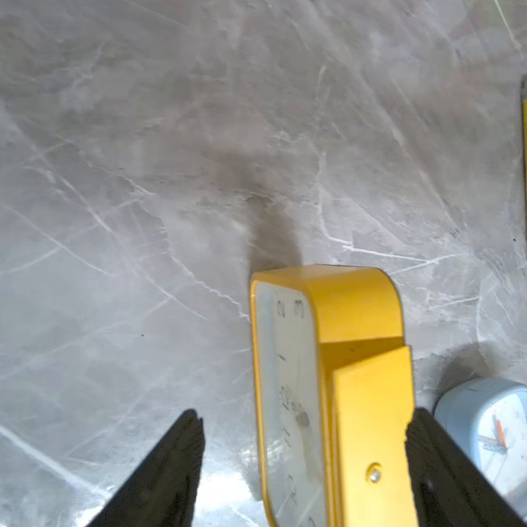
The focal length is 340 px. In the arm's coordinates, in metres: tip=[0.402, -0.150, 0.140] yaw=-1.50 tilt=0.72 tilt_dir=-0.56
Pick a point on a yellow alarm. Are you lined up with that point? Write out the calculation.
Yellow alarm: pixel (334, 383)
Going straight down, the gripper lands at: (208, 347)
Offset right in the picture ≈ 0.025 m
Offset up in the picture ≈ 0.002 m
Picture right, in the arm's axes = (cos(yaw), sin(yaw)) = (cos(-1.50), sin(-1.50)) = (0.071, -0.997)
Picture up, in the arm's axes = (-sin(yaw), cos(yaw)) = (0.997, 0.071)
Move = offset right * picture right + offset up * picture up = 0.025 * (0.071, -0.997) + 0.002 * (0.997, 0.071) = (0.004, -0.025) m
Target = tip + move = (0.402, -0.150) + (0.004, -0.025) = (0.406, -0.175) m
Distance to move = sqrt(0.004^2 + (-0.025)^2) = 0.025 m
Lined up (within 0.02 m)? 0.025 >= 0.02, so no
